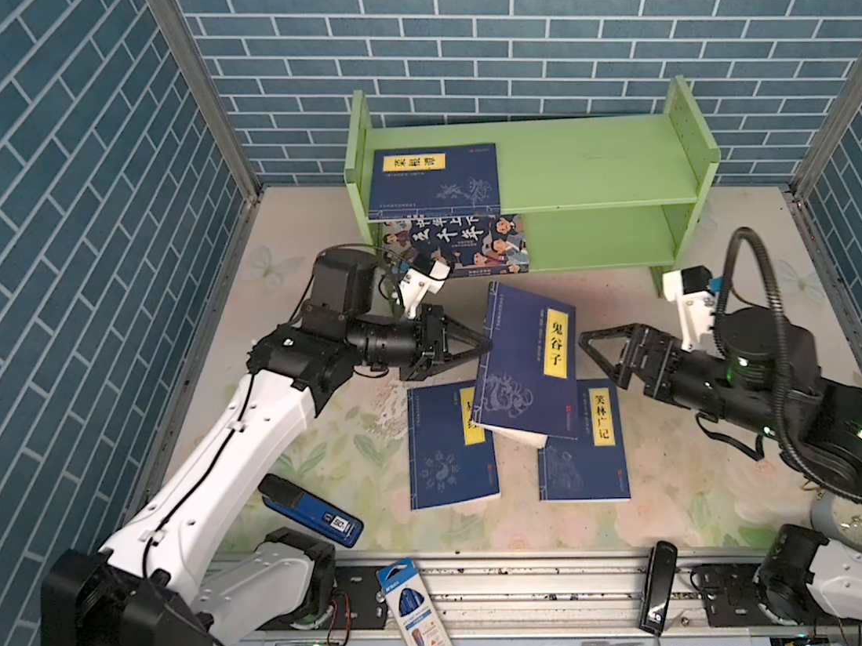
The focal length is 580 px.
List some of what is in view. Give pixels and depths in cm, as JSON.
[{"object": "dark blue book", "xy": [423, 401], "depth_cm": 92.8}, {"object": "blue handheld device", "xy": [292, 499], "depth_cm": 79.3}]
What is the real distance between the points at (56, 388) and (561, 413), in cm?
63.7
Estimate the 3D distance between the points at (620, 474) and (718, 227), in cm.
57.5
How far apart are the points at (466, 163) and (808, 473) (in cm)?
59.2
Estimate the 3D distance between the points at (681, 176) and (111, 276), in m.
0.857
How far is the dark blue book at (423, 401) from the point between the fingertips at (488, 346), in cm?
27.1
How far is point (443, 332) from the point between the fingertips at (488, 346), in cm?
6.9
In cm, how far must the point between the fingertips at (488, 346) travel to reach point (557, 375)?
9.9
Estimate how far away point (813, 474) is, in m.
0.464
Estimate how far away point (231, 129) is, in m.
1.164
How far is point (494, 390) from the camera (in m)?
0.695
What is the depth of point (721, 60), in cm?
105.0
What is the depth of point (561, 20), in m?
0.987
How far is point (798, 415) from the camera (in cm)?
46.8
